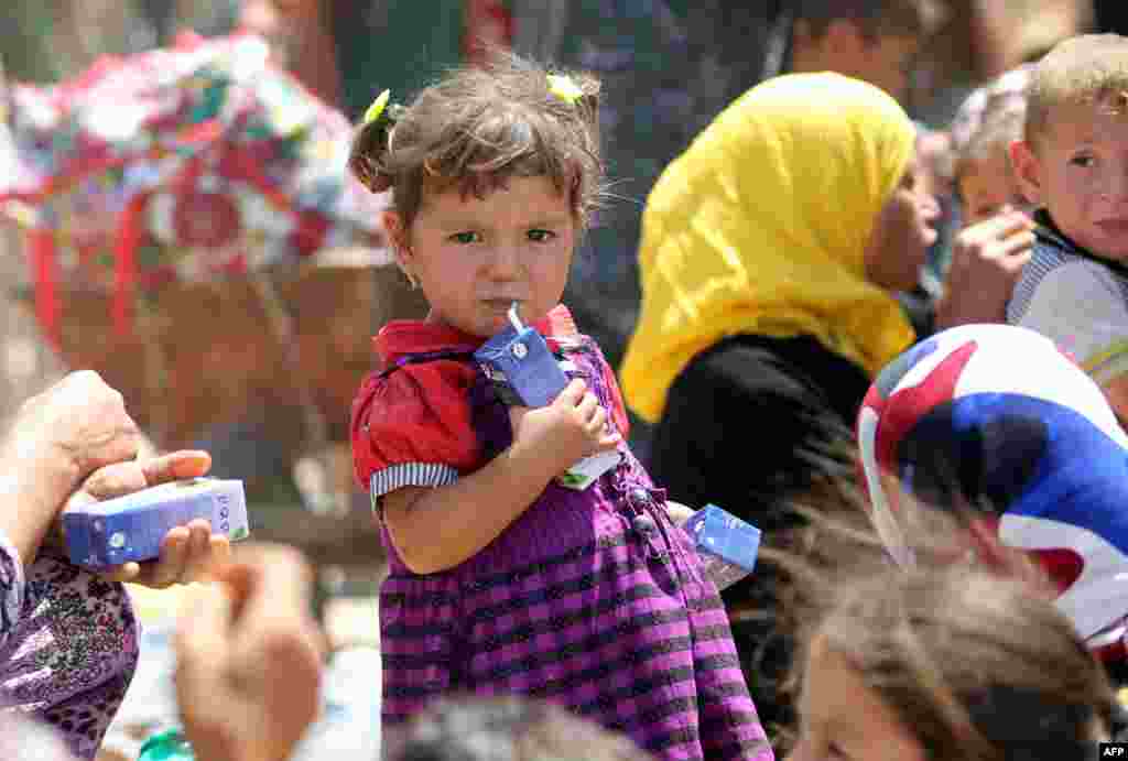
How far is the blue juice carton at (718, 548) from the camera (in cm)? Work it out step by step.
Edge pixels: (707, 504), (744, 578)
Actual size ≈ 11.1 cm
Size in the image = √((744 − 707)² + (578 − 504)²) = 83 px
Focal length ≈ 3790 px
Depth = focal length × actual size ÷ size in the image = 3790 × 11.1 ÷ 83 = 506.9 cm
